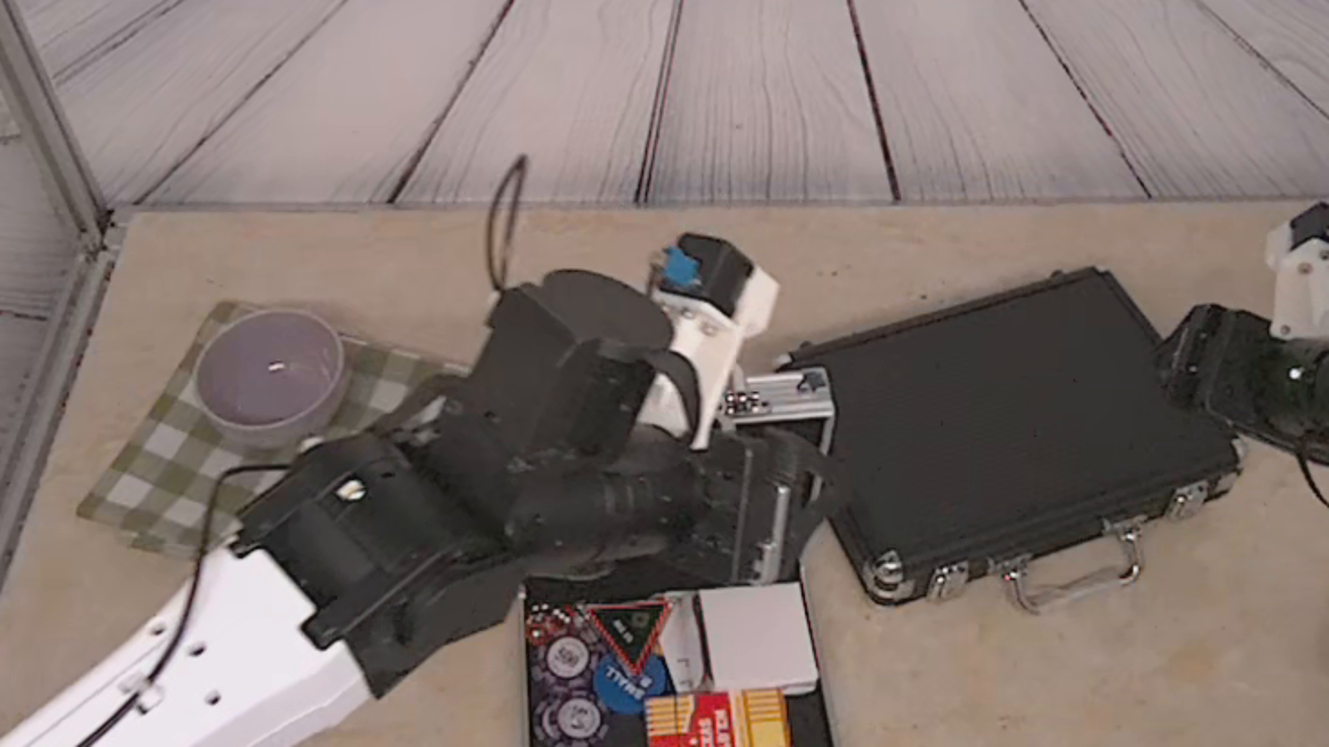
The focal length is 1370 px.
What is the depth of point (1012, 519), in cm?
94.9
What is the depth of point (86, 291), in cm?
122.2
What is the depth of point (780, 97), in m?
1.181
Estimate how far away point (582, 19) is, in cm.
112.7
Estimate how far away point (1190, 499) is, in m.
0.989
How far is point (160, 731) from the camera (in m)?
0.441
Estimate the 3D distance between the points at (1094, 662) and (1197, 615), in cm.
8.8
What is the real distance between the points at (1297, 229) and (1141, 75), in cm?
35.7
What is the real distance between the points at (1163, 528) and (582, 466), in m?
0.630
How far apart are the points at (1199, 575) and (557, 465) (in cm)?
65.0
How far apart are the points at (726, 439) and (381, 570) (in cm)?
17.6
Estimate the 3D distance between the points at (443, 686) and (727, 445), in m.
0.439
